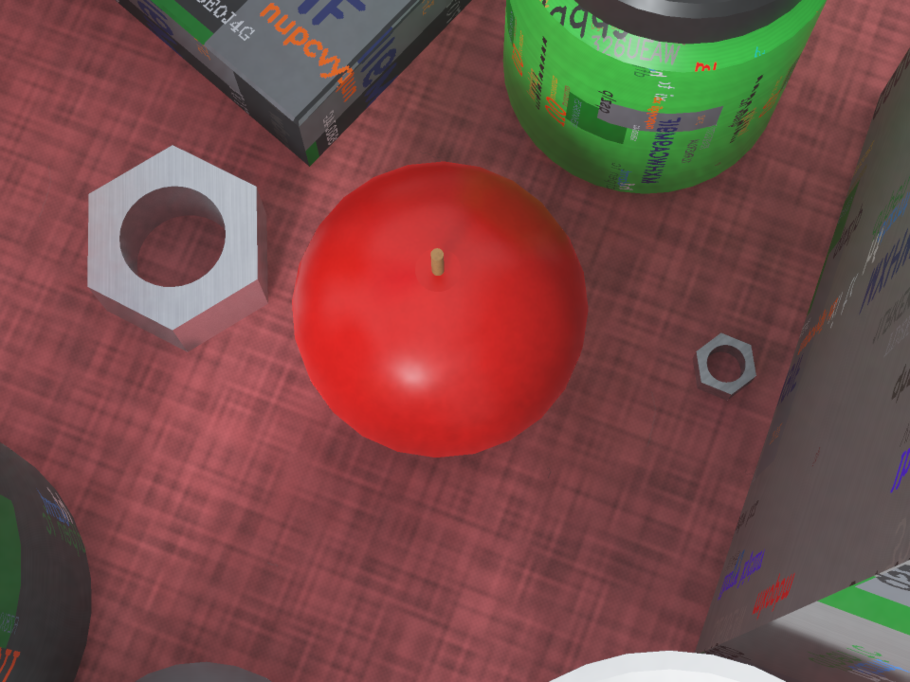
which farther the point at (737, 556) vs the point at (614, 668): point at (737, 556)
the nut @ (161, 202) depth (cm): 37
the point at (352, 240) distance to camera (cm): 33
